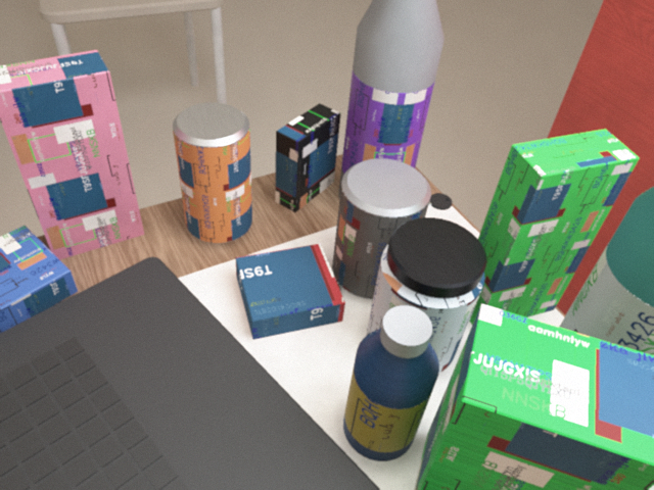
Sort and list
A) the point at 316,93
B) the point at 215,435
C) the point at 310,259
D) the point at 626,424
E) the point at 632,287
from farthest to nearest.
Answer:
the point at 316,93
the point at 310,259
the point at 215,435
the point at 632,287
the point at 626,424

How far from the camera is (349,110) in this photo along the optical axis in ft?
1.775

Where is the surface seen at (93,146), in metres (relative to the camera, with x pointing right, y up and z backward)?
(-0.193, 0.081, -0.474)

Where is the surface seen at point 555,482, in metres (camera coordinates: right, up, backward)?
(0.119, -0.124, -0.300)

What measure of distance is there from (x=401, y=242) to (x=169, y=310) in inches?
8.18

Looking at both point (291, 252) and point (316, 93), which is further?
point (316, 93)

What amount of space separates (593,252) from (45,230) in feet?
2.488

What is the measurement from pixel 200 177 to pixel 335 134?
0.159 metres

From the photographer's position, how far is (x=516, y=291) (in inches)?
18.99

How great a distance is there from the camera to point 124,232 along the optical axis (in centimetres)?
54.8

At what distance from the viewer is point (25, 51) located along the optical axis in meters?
2.085

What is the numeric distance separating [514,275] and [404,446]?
0.162 metres

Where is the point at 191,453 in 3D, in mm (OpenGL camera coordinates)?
(-94, -146, -400)

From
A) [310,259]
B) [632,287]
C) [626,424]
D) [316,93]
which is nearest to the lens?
[626,424]

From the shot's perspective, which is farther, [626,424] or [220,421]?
[220,421]

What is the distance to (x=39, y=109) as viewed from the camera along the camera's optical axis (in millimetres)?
432

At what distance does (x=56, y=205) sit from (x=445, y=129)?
1.601m

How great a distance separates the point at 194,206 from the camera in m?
0.528

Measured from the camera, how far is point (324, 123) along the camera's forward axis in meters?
0.563

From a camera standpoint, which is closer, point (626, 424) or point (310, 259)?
point (626, 424)

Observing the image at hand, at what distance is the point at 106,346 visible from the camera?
456 mm

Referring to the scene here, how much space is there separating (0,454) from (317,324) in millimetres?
249

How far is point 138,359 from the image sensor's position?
45.0cm
